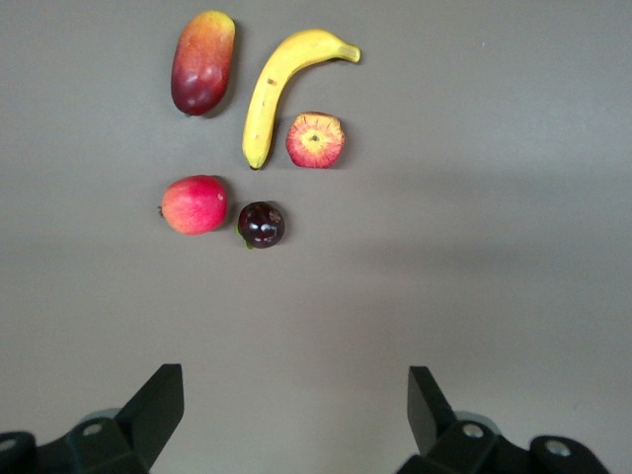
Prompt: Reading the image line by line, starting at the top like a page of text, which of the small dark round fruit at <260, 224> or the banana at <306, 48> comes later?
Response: The small dark round fruit

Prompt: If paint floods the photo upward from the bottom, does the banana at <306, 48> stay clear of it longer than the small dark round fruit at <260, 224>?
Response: Yes

